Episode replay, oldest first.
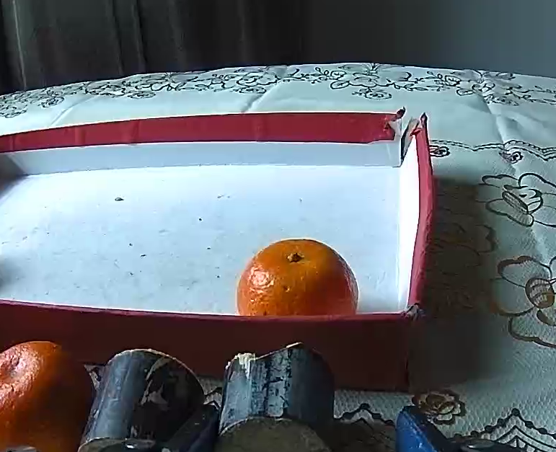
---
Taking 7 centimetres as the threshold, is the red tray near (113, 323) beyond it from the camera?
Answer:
yes
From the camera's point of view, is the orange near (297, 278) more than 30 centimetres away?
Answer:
no
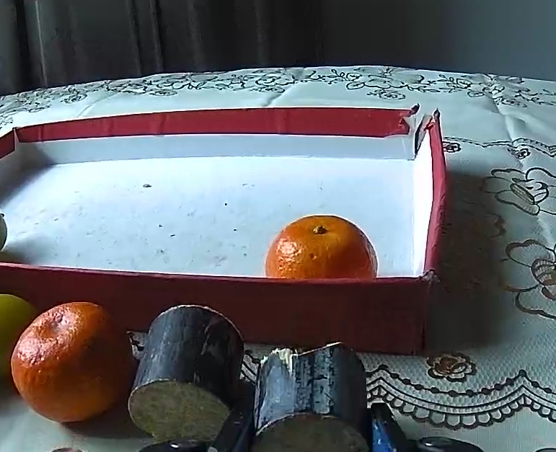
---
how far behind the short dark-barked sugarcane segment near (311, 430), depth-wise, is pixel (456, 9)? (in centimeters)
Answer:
94.3 centimetres
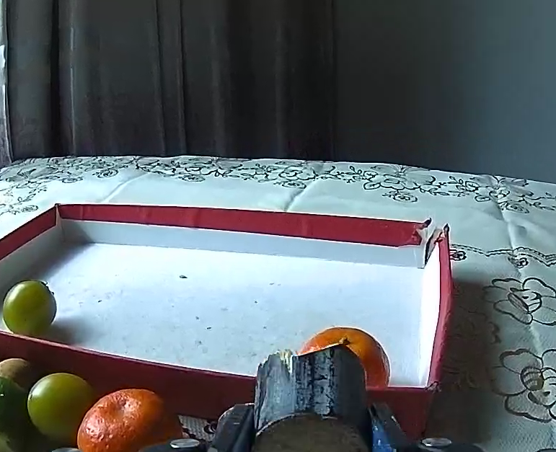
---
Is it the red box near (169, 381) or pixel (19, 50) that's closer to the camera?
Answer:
the red box near (169, 381)
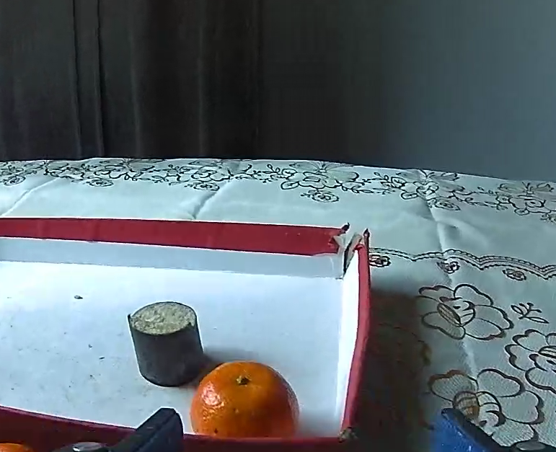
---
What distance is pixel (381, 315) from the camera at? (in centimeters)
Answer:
31.5 centimetres
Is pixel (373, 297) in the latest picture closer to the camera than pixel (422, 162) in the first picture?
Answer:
no
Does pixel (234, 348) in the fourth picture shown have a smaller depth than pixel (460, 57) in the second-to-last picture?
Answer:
yes
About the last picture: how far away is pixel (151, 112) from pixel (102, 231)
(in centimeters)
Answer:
74.5 centimetres
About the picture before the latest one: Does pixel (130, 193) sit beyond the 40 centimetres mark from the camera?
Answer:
yes
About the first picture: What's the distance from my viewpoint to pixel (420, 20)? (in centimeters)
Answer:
109.0 centimetres
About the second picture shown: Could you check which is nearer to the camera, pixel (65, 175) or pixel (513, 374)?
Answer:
pixel (513, 374)
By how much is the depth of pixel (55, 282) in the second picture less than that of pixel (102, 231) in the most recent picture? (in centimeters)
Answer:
16.1 centimetres
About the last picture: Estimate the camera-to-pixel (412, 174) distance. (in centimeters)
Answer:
60.3 centimetres
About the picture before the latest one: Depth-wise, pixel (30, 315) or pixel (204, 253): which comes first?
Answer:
pixel (30, 315)
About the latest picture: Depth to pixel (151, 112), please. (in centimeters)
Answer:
105.7 centimetres
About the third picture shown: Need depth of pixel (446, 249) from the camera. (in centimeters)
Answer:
33.9 centimetres
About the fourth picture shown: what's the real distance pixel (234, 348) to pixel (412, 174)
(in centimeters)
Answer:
38.8 centimetres
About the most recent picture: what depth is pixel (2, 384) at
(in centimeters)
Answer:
24.5 centimetres
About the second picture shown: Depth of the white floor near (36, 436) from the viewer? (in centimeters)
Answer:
16.9 centimetres
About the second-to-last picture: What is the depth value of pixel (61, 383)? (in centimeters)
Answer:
22.2 centimetres
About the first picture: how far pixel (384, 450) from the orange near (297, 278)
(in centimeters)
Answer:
6.3 centimetres
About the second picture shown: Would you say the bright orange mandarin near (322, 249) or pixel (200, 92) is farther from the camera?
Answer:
pixel (200, 92)
